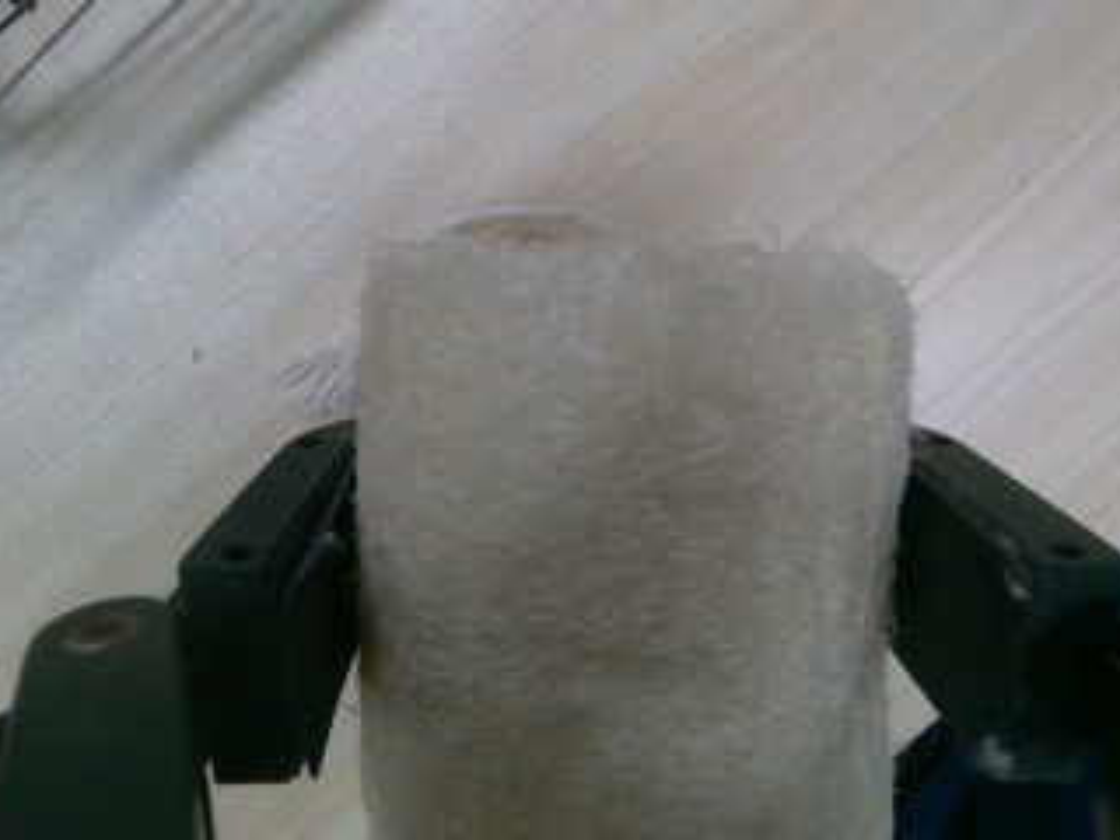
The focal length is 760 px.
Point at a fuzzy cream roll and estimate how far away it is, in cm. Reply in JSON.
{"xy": [635, 540], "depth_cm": 6.9}
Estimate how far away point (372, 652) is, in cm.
8.0
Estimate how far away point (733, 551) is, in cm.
6.9
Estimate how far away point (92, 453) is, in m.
0.124
